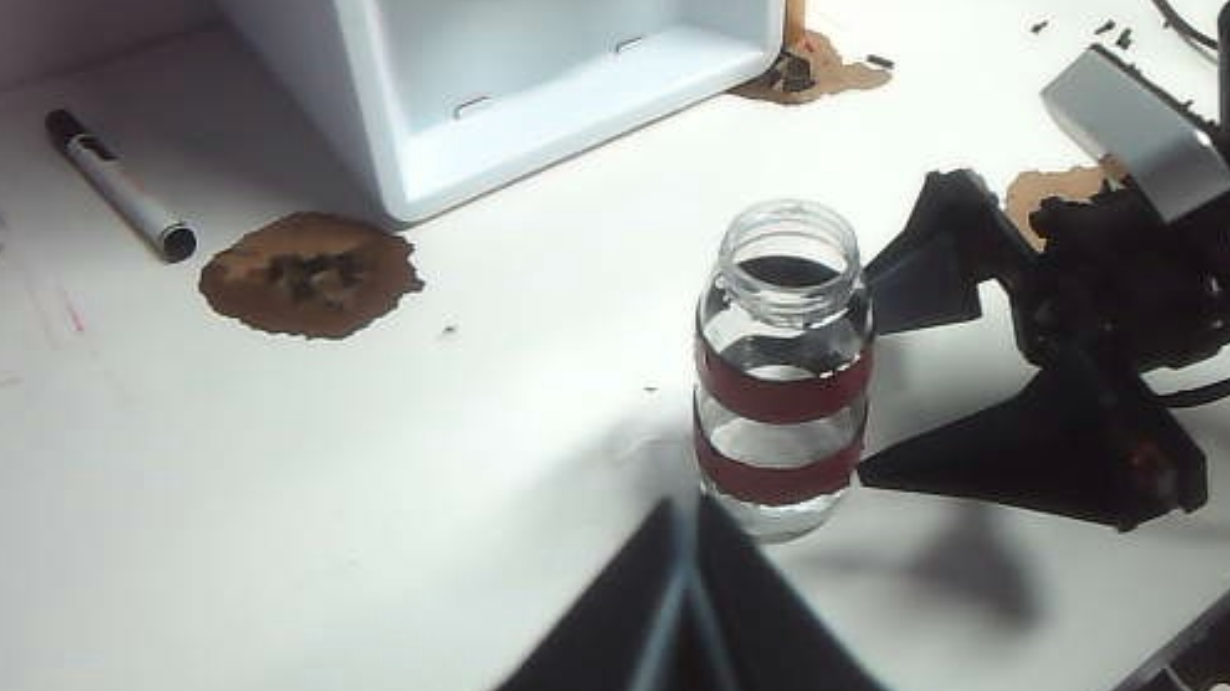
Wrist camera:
[request] I'm wondering how far the brown stain at column 316, row 274 is from the black marker at column 83, row 150.
[reply] About 17.0 cm.
[request] Judging by the image, how wide do you think the brown stain at column 316, row 274 is?
[reply] About 10.6 cm.
